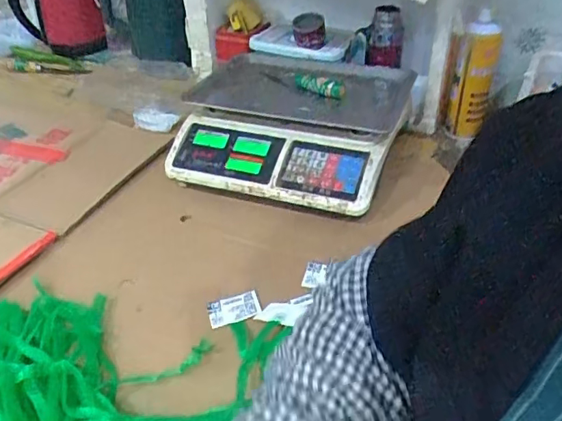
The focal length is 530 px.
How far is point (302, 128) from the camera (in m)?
0.84
